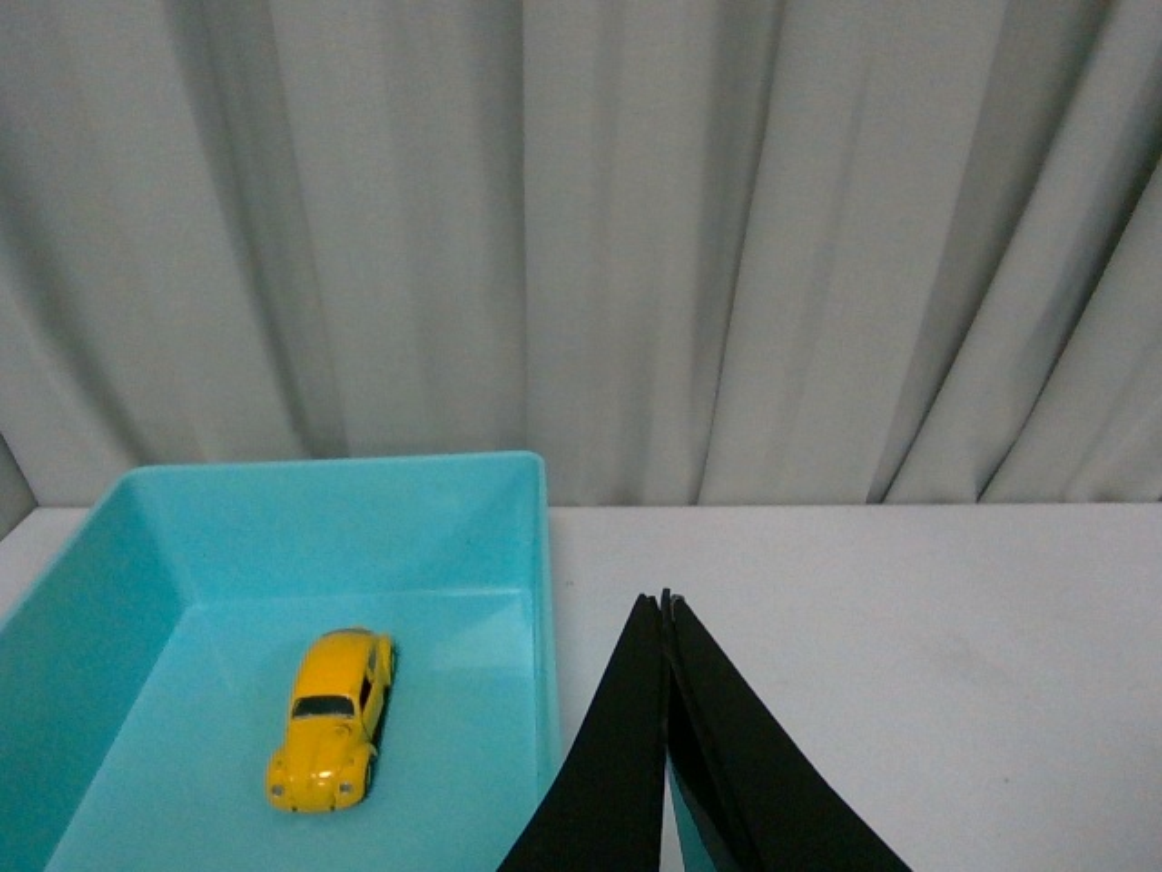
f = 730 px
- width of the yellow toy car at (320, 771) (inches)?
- about 1.7 in
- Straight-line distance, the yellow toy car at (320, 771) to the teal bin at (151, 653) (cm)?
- about 15.6 cm
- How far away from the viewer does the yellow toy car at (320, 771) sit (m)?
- about 0.332 m
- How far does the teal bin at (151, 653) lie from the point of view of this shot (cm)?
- about 41.5 cm
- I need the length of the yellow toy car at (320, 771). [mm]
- about 91 mm
